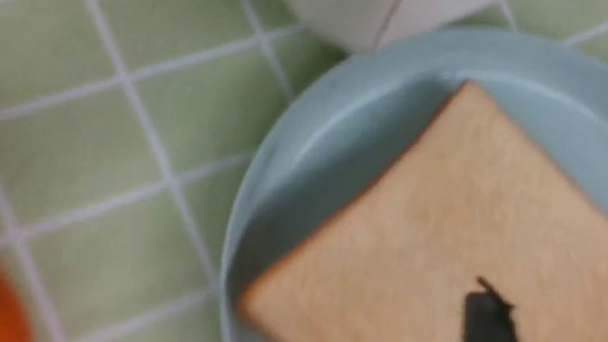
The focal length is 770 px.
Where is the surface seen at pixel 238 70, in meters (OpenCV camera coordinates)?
(-0.023, -0.036, 0.279)

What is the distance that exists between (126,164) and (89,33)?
0.156 ft

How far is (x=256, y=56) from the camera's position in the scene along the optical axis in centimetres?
28.1

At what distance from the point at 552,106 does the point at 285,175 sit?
109mm

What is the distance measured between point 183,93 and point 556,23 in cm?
15.2

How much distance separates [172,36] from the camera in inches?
10.92

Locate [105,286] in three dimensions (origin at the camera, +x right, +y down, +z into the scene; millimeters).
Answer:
(-62, 37, 255)

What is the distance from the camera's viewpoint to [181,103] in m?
0.272

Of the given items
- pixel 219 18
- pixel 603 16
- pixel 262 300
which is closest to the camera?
pixel 262 300

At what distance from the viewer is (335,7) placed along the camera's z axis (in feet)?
0.811

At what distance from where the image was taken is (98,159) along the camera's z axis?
0.864ft

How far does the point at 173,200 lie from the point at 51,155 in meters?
0.041

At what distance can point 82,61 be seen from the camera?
270mm

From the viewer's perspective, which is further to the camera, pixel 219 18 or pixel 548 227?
pixel 219 18

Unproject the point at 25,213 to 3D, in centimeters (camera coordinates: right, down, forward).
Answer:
(-8.7, 1.3, 25.6)

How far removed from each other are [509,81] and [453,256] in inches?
3.38

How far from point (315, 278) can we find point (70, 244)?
0.262 feet

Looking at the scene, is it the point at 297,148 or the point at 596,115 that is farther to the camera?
the point at 596,115

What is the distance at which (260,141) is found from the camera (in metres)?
0.275

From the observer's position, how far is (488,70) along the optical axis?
0.288 metres

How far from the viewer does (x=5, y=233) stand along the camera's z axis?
25.3cm

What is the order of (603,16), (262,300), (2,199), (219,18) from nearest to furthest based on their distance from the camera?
(262,300) < (2,199) < (219,18) < (603,16)
